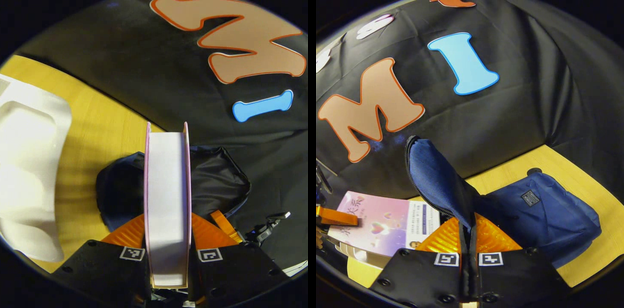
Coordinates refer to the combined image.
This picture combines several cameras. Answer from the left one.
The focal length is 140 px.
Estimate depth: the spot at 184,241.
A) 312 millimeters
B) 600 millimeters
C) 85 millimeters
D) 163 millimeters
C
Estimate the distance from the camera to the spot at 259,169.
A) 2331 millimeters
B) 1350 millimeters
C) 782 millimeters
D) 4024 millimeters
C
From the camera, how far is the book seen at 167,205?
A) 156 millimeters
B) 60 millimeters
C) 97 millimeters
C
Estimate how far from the lens the spot at 220,88 is.
A) 812 millimeters
B) 334 millimeters
C) 521 millimeters
D) 1264 millimeters
B
What distance is the spot at 188,194 from the camera at?
A) 96 millimeters
B) 176 millimeters
A
How far would I have to move to get from the spot at 265,134 to the book seen at 167,205 in a straight line?
A) 560 millimeters
B) 851 millimeters
B
Identify whichever of the spot at 93,103 and the spot at 265,134 lies farther from the camera.
A) the spot at 93,103
B) the spot at 265,134
B
What depth would a depth sensor at the camera report for the spot at 83,149?
A) 305 millimeters
B) 195 millimeters
A
